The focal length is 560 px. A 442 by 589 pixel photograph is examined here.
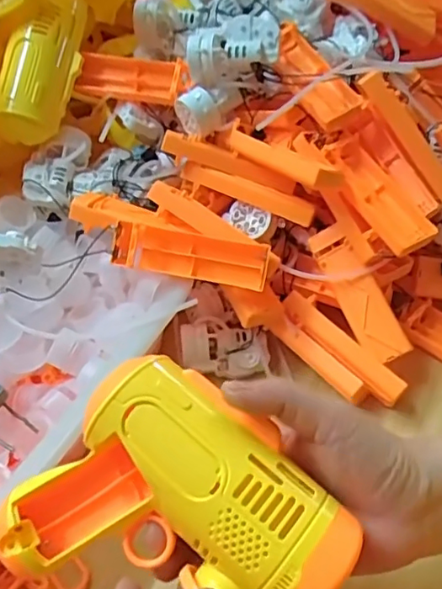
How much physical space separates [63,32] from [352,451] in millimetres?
398

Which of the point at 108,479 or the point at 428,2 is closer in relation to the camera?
the point at 108,479

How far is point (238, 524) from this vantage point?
0.240 metres

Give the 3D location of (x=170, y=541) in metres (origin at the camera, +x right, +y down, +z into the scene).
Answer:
(-0.023, 0.115, 0.266)

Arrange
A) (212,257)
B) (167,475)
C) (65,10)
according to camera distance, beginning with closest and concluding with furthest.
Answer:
(167,475)
(212,257)
(65,10)

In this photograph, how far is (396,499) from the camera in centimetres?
26.2

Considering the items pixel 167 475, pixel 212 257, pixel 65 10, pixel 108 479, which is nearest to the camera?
pixel 167 475

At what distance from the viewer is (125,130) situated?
48.4 cm

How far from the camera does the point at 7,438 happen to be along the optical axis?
35.3 cm

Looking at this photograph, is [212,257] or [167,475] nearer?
[167,475]

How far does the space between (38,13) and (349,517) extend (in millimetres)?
445

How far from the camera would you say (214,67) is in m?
0.426

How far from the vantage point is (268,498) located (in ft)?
0.802

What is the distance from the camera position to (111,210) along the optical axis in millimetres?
425

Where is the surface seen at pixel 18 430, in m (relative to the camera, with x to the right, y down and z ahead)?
(-0.124, 0.083, 0.354)

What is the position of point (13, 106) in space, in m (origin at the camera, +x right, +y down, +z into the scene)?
(-0.161, -0.146, 0.444)

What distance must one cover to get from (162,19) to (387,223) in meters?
0.263

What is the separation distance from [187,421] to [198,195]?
9.34 inches

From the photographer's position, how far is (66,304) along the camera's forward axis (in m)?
0.420

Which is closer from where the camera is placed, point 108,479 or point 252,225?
point 108,479

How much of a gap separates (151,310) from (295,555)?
199 mm

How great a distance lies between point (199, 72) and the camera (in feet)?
1.406

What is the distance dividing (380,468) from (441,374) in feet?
0.625
